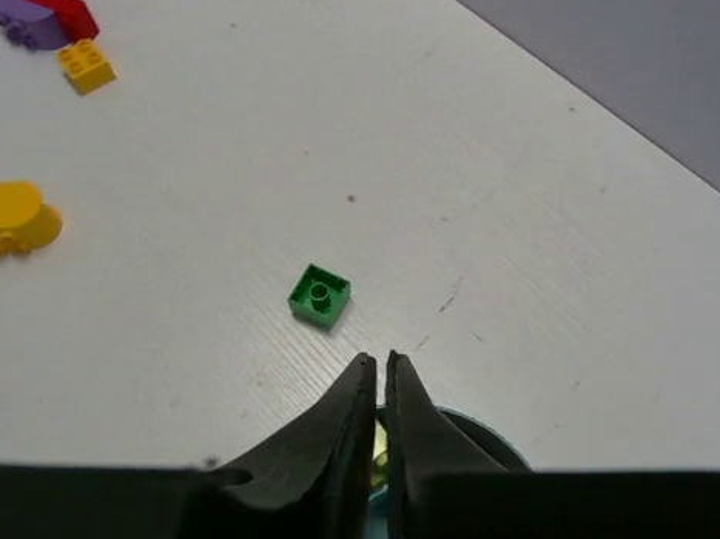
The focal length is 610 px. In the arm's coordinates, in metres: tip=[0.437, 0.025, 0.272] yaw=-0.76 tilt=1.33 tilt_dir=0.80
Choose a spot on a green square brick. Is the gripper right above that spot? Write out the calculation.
Green square brick: pixel (319, 296)
Going straight down, the gripper lands at: (370, 502)
Gap right in the picture: about -0.041 m
Gap up in the picture: about 0.136 m
Picture right, in the arm's axes = (cos(yaw), sin(yaw)) = (cos(-0.76), sin(-0.76)) = (0.725, -0.689)
Picture up, in the arm's axes = (-sin(yaw), cos(yaw)) = (0.689, 0.725)
Move = gap right * picture right + gap up * picture up = -0.041 * (0.725, -0.689) + 0.136 * (0.689, 0.725) = (0.064, 0.127) m
Target = tip + move = (0.437, 0.025) + (0.064, 0.127) = (0.501, 0.152) m
Distance to move = sqrt(0.064^2 + 0.127^2) = 0.142 m
Lined up (within 0.02 m)? 0.142 >= 0.02, so no
